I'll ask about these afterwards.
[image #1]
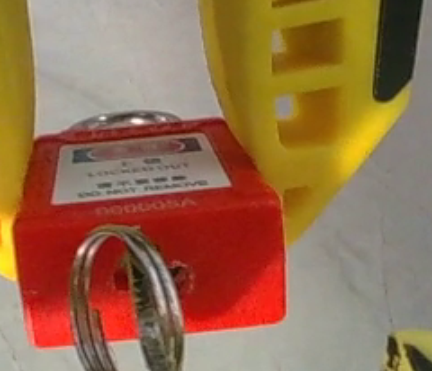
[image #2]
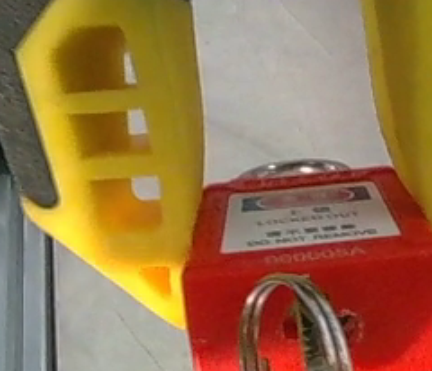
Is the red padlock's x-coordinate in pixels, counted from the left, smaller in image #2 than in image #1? no
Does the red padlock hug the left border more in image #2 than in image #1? no
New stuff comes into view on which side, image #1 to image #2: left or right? left
